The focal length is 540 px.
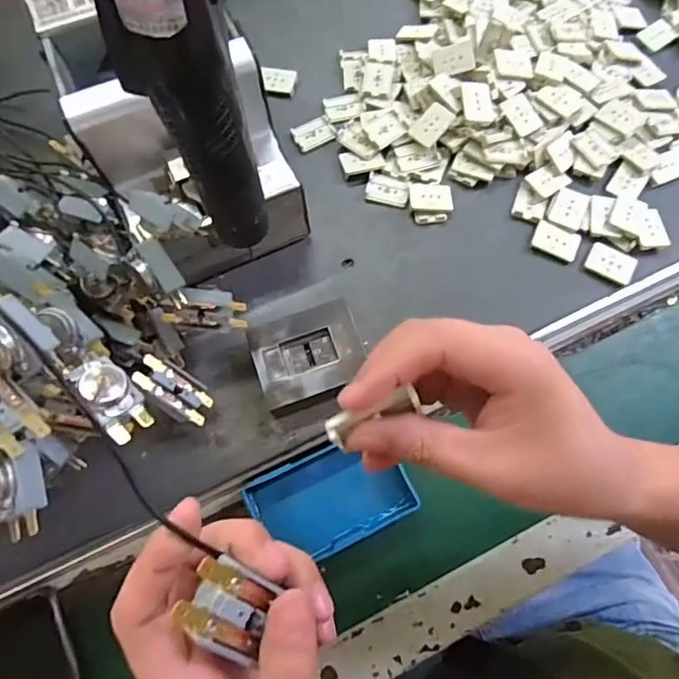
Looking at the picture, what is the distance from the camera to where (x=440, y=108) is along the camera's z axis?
45.6 cm

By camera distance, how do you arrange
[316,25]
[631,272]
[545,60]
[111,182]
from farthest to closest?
[316,25] > [545,60] > [631,272] > [111,182]

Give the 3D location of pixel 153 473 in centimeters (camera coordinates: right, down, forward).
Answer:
(-13.1, 9.3, 40.0)

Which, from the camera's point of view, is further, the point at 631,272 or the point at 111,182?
the point at 631,272

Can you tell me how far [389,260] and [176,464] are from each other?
22.8 centimetres

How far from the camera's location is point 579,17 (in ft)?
1.609

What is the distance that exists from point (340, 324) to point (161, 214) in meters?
0.148

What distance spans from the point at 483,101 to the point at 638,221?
17.0cm

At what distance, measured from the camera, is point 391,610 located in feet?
1.323

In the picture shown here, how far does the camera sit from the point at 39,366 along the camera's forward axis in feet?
0.971

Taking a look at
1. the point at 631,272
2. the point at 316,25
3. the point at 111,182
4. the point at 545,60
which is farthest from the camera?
the point at 316,25

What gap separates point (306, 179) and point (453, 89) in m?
0.152

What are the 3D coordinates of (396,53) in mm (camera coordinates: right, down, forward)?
(57, -280, 499)

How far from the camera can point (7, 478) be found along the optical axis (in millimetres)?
291

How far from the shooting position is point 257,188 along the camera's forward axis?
0.298 meters

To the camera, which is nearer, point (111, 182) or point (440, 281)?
point (111, 182)

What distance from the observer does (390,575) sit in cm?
41.0

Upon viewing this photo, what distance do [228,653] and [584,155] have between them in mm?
453

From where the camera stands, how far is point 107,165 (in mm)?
366

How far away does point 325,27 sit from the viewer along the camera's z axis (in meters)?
0.526

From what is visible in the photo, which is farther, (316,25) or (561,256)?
(316,25)

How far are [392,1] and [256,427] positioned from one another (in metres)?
0.452

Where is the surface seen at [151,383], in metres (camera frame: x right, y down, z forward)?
(-0.127, 0.027, 0.376)
